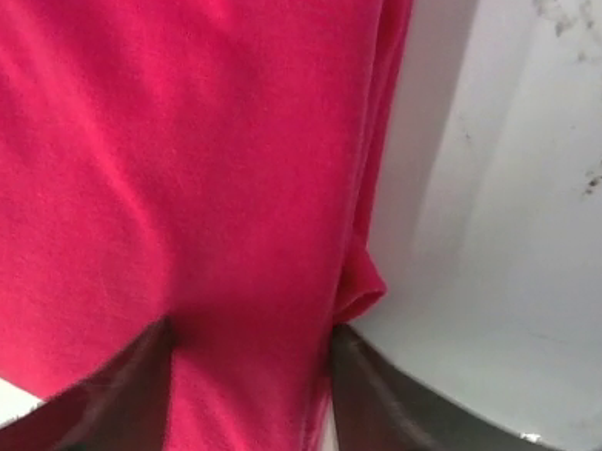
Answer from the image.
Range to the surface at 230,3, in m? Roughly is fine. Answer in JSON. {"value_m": 0.12}
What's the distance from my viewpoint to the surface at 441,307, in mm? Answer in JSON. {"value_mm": 139}
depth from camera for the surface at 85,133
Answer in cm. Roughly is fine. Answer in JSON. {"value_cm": 15}
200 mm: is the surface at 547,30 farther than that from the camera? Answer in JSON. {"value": false}
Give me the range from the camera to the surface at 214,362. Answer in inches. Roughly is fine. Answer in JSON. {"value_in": 6}
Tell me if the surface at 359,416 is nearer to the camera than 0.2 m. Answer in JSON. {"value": true}
